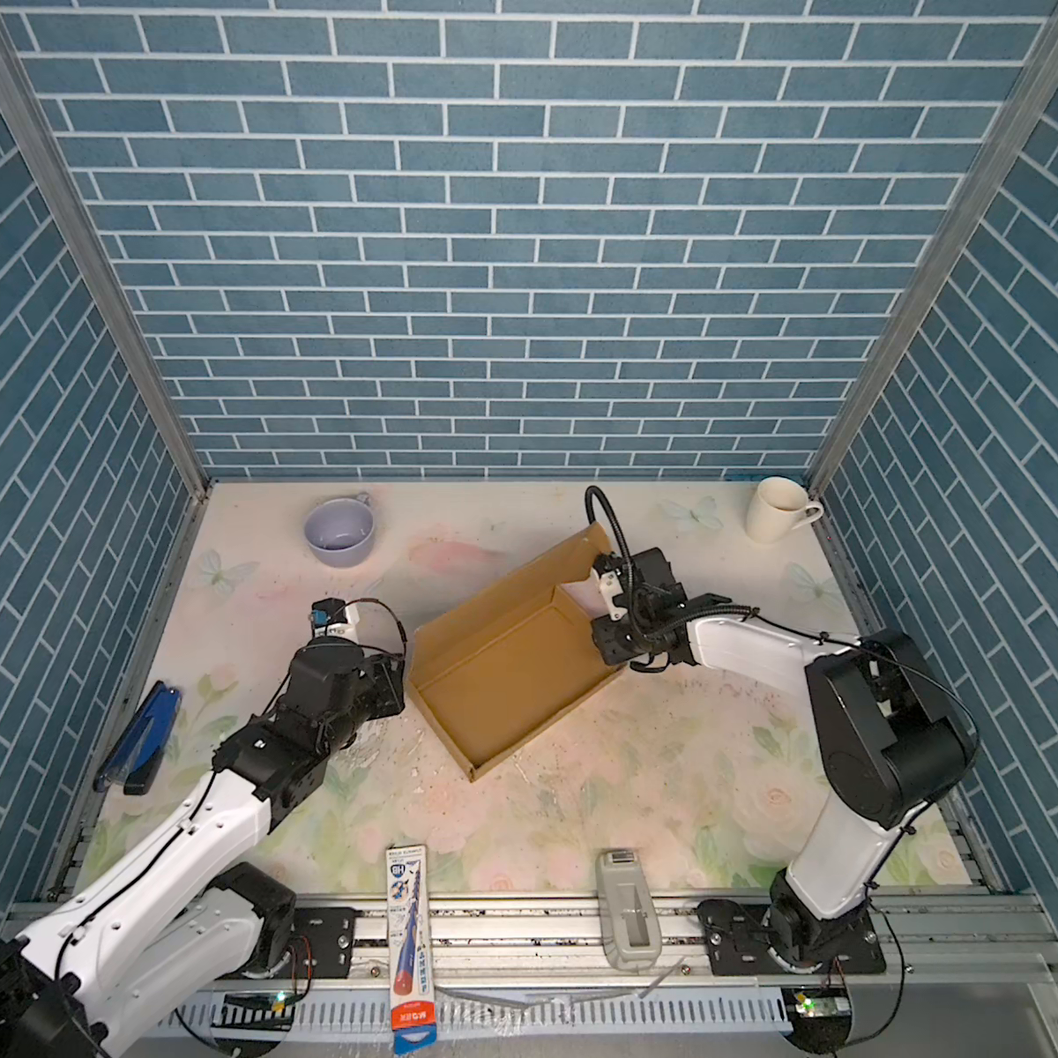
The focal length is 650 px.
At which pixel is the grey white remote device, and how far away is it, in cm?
(633, 941), 72.5 cm
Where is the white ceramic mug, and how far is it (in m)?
(780, 506), 1.084 m
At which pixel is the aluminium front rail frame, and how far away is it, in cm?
(959, 983), 75.8 cm
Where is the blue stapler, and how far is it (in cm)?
(133, 763), 87.3 cm
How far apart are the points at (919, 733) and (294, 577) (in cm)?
89.6
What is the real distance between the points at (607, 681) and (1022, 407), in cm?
63.1
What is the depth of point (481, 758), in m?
0.851
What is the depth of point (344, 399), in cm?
113.9
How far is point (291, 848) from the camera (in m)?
0.821
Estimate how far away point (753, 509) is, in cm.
111.5
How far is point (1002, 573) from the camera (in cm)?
83.1
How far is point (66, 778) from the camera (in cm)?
88.2
